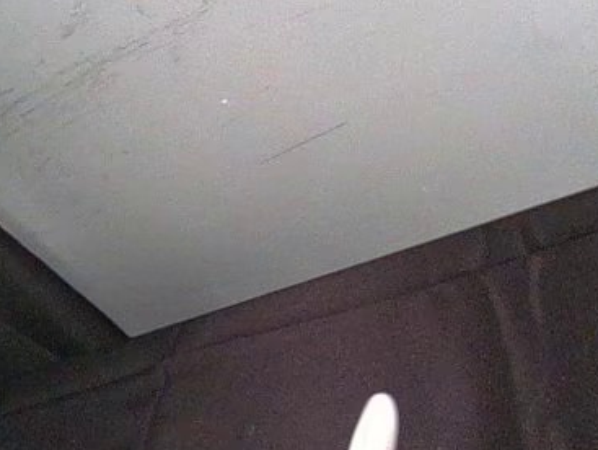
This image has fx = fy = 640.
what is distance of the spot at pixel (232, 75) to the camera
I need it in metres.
0.716
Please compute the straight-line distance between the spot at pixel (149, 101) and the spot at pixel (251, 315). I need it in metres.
0.365
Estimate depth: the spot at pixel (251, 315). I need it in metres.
0.486
